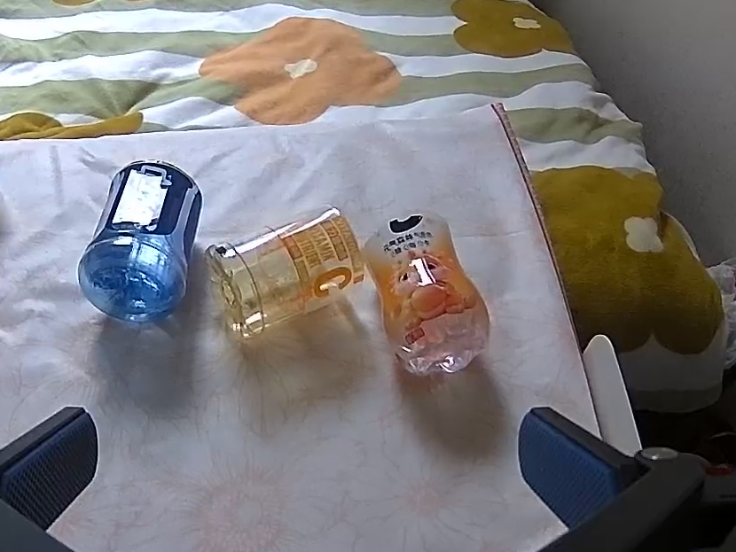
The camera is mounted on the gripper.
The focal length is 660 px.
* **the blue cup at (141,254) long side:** 0.10 m
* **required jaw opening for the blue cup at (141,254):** 0.06 m
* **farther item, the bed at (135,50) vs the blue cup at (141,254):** the bed
